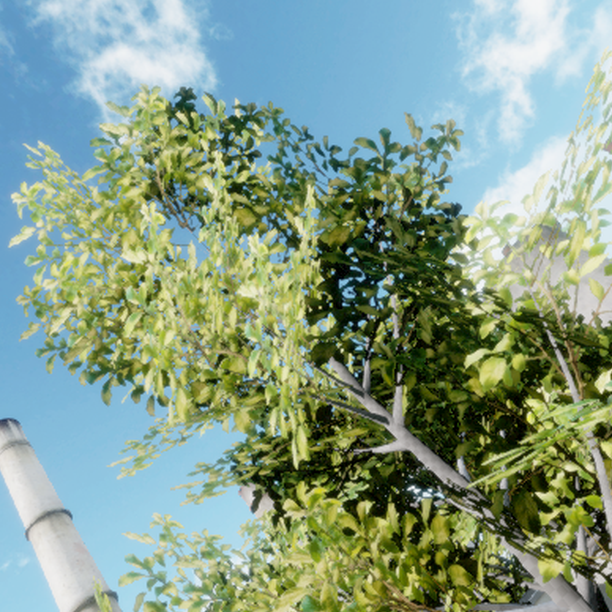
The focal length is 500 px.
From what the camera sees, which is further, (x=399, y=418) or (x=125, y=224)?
(x=125, y=224)

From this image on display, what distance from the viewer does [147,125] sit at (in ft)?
15.4

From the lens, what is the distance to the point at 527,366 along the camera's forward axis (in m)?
2.86

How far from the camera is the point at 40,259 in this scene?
5.06 m

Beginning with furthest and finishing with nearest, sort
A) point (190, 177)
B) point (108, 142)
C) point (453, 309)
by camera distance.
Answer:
point (108, 142) → point (190, 177) → point (453, 309)

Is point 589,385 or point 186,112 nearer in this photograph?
point 589,385

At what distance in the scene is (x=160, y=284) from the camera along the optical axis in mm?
4841

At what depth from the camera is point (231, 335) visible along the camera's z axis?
413cm

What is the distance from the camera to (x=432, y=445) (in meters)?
5.02

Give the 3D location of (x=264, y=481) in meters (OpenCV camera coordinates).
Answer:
(-0.40, 1.80, 5.06)

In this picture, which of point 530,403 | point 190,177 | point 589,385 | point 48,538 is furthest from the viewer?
point 48,538

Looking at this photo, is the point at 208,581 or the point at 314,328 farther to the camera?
the point at 314,328

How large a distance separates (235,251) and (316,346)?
92 centimetres

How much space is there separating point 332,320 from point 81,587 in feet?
93.1

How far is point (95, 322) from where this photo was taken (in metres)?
4.65

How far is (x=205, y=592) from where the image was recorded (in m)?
2.92

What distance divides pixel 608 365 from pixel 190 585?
11.7ft

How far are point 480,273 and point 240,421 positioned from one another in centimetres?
228

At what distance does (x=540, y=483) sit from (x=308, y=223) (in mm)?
2291

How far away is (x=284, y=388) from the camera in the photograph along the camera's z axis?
10.7ft

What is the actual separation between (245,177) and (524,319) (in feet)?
15.3

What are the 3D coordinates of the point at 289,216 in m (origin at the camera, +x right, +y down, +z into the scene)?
(-0.14, -0.94, 5.66)

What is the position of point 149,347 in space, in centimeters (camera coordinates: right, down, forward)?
(-82, 24, 284)
